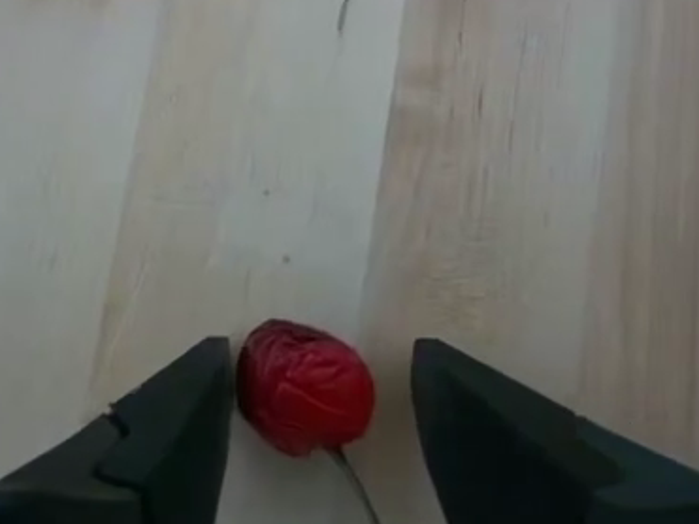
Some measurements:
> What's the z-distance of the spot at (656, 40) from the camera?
~12.9cm
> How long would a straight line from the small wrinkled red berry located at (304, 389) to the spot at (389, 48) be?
~6.5cm
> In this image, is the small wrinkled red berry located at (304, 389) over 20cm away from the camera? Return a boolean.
false
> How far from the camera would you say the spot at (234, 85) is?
~10.8cm
